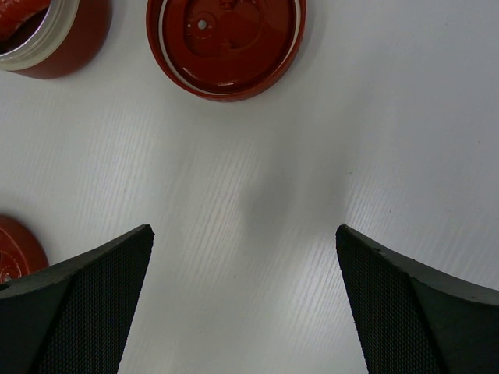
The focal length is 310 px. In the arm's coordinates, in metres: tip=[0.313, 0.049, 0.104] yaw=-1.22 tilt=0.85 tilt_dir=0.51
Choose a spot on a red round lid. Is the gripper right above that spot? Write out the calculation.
Red round lid: at (23, 257)
Where the gripper would land: (262, 210)
Error right in the image ≈ -0.206 m
Error up in the image ≈ -0.045 m
Image right, in the arm's axes = (cos(yaw), sin(yaw)) = (cos(-1.22), sin(-1.22)) = (0.344, -0.939)
Image up, in the arm's axes = (-sin(yaw), cos(yaw)) = (0.939, 0.344)
Move = error right × image right + error up × image up = -0.206 × (0.344, -0.939) + (-0.045) × (0.939, 0.344) = (-0.113, 0.178) m
Target = tip + move = (0.313, 0.049) + (-0.113, 0.178) = (0.200, 0.227) m
Distance to move = √((-0.113)² + 0.178²) = 0.211 m
Lined up (within 0.02 m)? 0.211 ≥ 0.02, so no
